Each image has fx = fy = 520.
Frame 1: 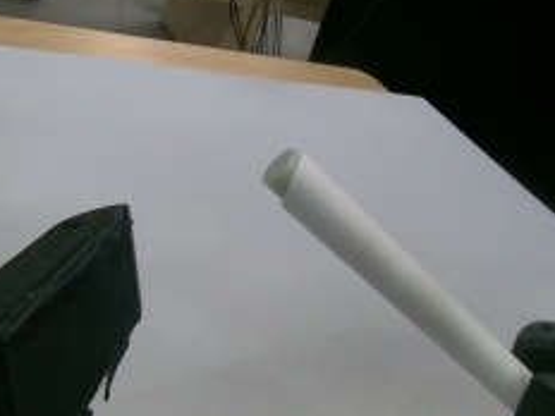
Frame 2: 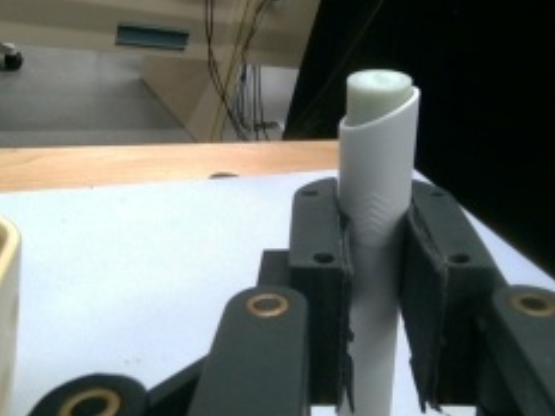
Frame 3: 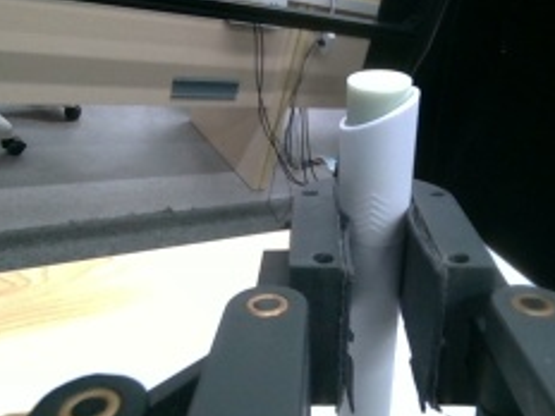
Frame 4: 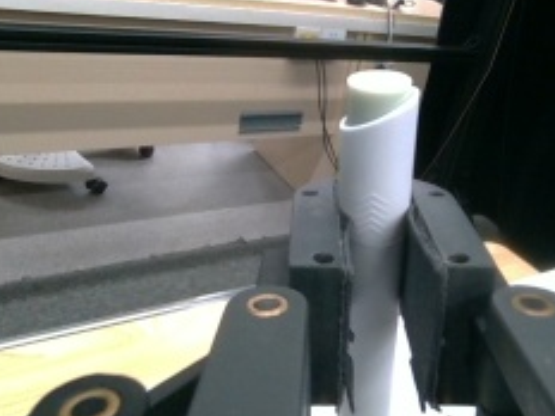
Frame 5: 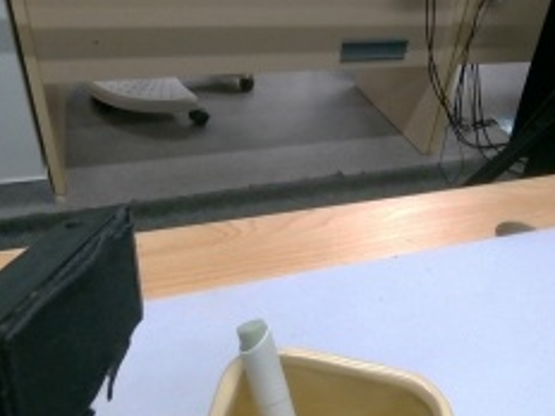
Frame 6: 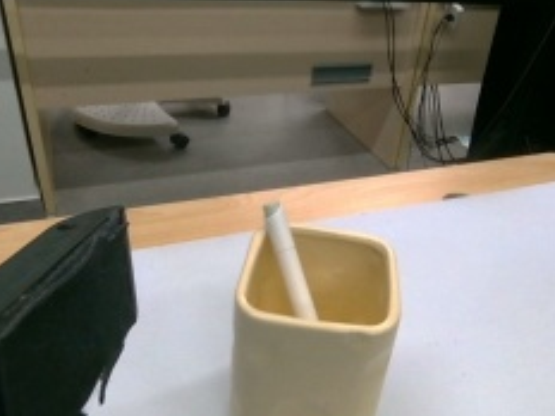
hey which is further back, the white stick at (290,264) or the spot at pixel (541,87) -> the spot at pixel (541,87)
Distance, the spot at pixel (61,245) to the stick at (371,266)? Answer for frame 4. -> They're about 156.6 centimeters apart.
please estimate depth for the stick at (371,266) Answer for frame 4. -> Maybe 9.7 centimeters.
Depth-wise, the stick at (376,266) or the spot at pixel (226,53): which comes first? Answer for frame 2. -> The stick at (376,266).
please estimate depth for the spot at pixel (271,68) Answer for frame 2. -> It's 185.5 centimeters away.
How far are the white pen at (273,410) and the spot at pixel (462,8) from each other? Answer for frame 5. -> Around 152.2 centimeters.
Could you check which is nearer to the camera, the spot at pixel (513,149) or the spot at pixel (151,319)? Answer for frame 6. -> The spot at pixel (151,319).
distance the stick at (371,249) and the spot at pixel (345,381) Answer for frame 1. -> That's roughly 14.7 centimeters.
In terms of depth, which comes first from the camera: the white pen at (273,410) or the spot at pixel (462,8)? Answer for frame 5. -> The white pen at (273,410) is the nearer one.
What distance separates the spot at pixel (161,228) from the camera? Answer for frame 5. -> Approximately 135.9 centimeters.
